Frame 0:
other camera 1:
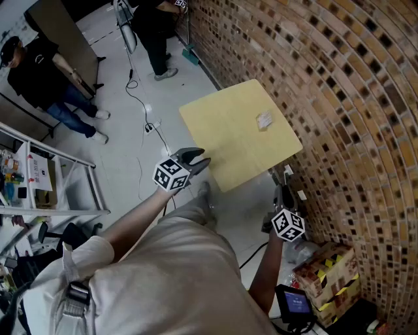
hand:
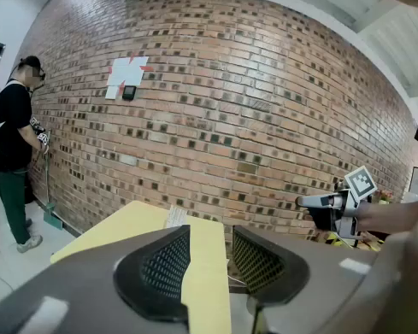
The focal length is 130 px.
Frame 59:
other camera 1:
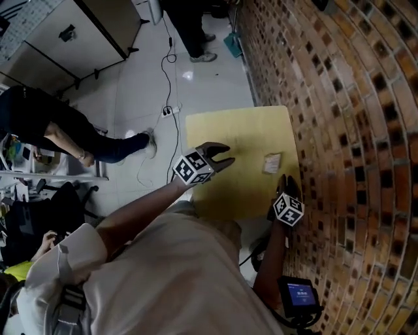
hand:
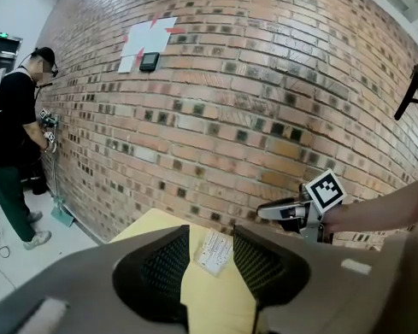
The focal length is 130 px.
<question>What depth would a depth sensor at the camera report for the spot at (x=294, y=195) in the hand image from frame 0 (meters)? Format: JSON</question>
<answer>{"answer_m": 0.738}</answer>
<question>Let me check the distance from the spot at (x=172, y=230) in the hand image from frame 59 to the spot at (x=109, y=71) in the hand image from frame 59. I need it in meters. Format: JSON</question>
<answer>{"answer_m": 0.902}</answer>
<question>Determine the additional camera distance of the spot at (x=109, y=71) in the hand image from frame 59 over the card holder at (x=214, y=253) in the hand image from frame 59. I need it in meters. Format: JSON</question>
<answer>{"answer_m": 0.152}</answer>
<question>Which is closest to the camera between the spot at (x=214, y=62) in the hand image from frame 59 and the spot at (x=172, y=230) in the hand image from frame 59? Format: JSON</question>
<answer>{"answer": "spot at (x=172, y=230) in the hand image from frame 59"}</answer>
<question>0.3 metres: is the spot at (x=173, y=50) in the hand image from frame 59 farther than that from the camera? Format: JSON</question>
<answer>{"answer": true}</answer>
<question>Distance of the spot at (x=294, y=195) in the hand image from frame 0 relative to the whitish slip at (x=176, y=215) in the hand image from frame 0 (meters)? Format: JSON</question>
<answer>{"answer_m": 0.729}</answer>
